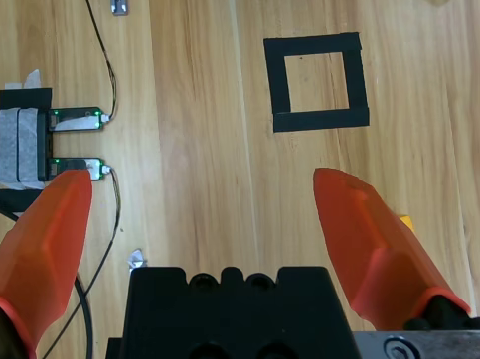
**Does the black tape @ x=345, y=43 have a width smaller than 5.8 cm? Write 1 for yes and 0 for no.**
0

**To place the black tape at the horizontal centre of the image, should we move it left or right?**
left

